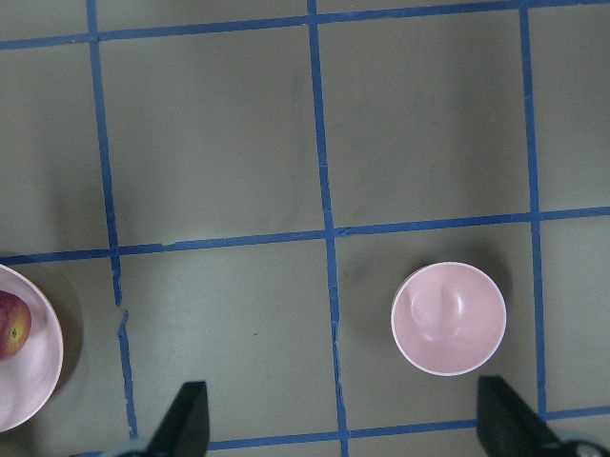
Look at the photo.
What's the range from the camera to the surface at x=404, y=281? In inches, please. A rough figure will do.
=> 19 inches
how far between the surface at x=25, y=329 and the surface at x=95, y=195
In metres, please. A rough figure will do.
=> 0.16 metres
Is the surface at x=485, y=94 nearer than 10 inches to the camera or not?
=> No
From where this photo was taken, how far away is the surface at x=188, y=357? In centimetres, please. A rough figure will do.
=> 51 centimetres
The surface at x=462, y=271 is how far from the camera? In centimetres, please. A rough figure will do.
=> 49 centimetres
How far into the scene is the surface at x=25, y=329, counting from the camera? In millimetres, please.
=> 467 millimetres
